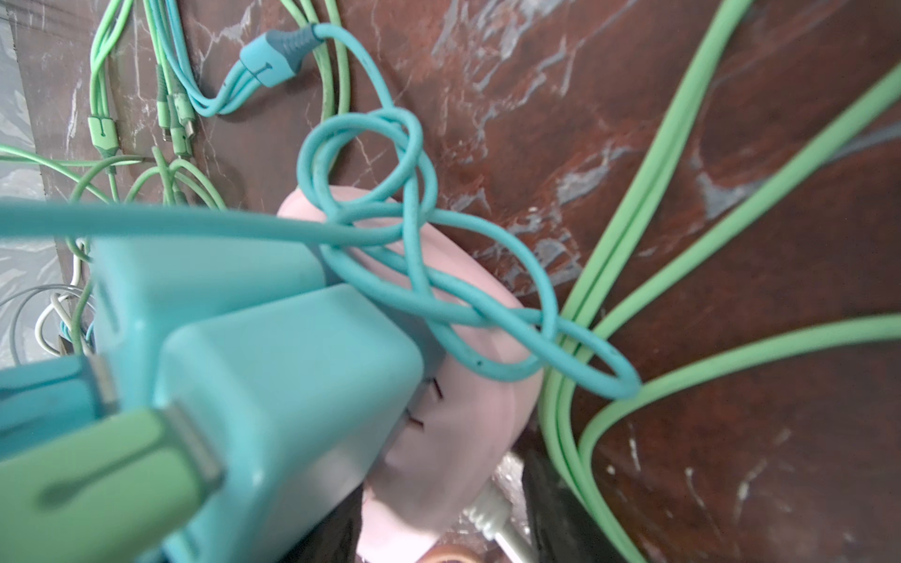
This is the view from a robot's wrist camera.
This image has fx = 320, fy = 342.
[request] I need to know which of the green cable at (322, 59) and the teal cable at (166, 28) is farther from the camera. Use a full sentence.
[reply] Of the two, the green cable at (322, 59) and the teal cable at (166, 28), the farther is the teal cable.
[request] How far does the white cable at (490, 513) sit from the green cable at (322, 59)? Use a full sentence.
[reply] The vector from the green cable at (322, 59) to the white cable at (490, 513) has a length of 154 mm.
